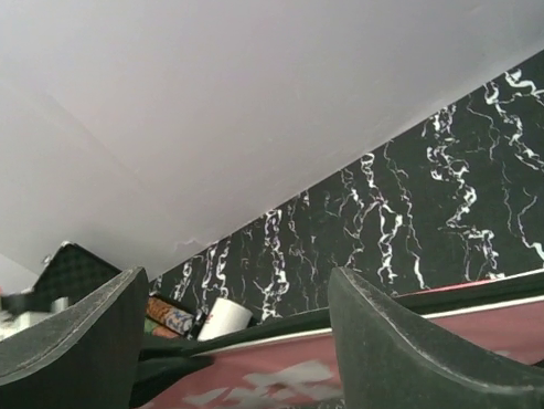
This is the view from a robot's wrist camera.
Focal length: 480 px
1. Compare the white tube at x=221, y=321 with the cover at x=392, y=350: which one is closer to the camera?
The cover.
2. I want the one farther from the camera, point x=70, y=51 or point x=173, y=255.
Point x=173, y=255.
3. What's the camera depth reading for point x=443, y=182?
0.719m.
